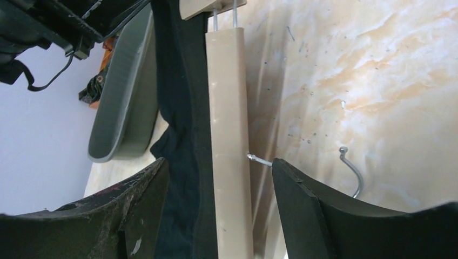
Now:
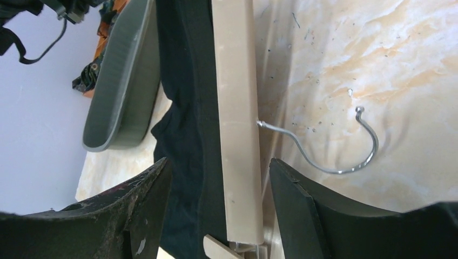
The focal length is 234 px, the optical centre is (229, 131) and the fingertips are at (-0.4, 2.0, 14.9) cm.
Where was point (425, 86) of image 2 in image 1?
[414, 98]
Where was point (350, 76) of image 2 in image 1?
[342, 88]
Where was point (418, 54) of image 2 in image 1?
[407, 66]
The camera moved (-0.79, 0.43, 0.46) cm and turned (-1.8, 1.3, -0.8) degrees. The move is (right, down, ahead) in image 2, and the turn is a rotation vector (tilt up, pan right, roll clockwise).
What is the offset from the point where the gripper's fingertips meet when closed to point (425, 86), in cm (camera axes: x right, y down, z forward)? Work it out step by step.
Same point in image 1: (414, 98)
Lens distortion: small
Corrected for the turn = (414, 98) rotated by (1.8, -1.3, 0.8) degrees = (407, 94)
Disparity in x = 407 - 425 = -18 px
Pixels from centre = 407 - 229 = 178 px
Depth = (focal length * move right - pixels from centre * move ahead) / disparity = (234 * (-0.79) - 178 * 0.46) / (-18) = (-184.86 - 81.88) / (-18) = -266.74 / (-18) = 14.8 cm
Right of the camera: about 12.6 cm
Down from the camera: about -2.9 cm
Offset = (right, down, depth) - fingertips = (12.6, -2.9, 14.8) - (-0.4, 2.0, 14.9) = (13.0, -4.9, -0.1) cm
Would the fingertips close on that exact spot? no
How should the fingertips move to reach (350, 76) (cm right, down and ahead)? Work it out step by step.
Same point in image 1: (342, 88)
Lens distortion: small
Corrected for the turn = (342, 88) rotated by (1.8, -1.3, 0.8) degrees = (337, 82)
Disparity in x = 337 - 350 = -13 px
Pixels from centre = 337 - 229 = 108 px
Depth = (focal length * move right - pixels from centre * move ahead) / disparity = (234 * (-0.79) - 108 * 0.46) / (-13) = (-184.86 - 49.68) / (-13) = -234.54 / (-13) = 18.0 cm
Right of the camera = (x - centre x) * depth / focal length = (350 - 229) * 18.0 / 234 = 9.3 cm
Down from the camera = (y - centre y) * depth / focal length = (76 - 131) * 18.0 / 234 = -4.2 cm
Offset = (right, down, depth) - fingertips = (9.3, -4.2, 18.0) - (-0.4, 2.0, 14.9) = (9.7, -6.2, 3.1) cm
Would the fingertips close on that exact spot? no
